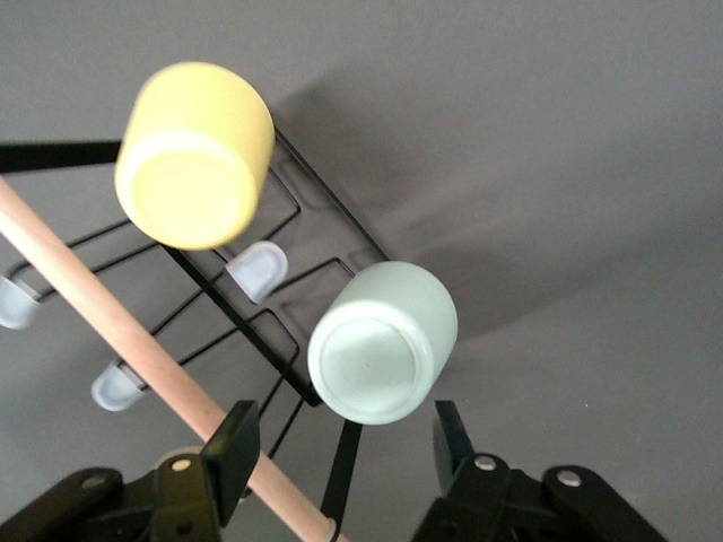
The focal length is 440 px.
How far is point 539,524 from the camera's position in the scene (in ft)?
0.33

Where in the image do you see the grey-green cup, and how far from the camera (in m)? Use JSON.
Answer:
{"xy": [382, 357], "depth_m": 0.186}

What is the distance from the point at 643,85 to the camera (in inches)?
11.26

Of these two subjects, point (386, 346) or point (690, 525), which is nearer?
point (386, 346)

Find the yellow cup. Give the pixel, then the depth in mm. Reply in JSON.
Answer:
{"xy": [193, 154], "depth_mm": 175}

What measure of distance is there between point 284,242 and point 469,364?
17.8cm

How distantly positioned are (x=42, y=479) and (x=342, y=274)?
0.38 m

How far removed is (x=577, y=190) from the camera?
0.31 meters

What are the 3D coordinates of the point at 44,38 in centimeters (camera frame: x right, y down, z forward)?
(-23.2, -17.0, 31.5)

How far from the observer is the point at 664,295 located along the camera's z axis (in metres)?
0.32

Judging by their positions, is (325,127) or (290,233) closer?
(325,127)

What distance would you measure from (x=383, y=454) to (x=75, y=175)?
34.5 cm

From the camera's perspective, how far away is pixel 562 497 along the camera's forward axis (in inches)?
3.85

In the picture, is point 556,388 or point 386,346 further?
point 556,388

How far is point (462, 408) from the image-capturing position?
366mm

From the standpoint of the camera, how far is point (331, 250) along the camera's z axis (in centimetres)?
33.9

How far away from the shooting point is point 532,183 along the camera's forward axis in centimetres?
31.1

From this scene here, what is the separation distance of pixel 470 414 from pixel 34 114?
42.0 cm

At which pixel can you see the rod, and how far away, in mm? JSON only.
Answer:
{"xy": [113, 311], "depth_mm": 179}

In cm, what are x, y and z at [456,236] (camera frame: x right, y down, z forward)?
(6.9, -2.7, 32.7)
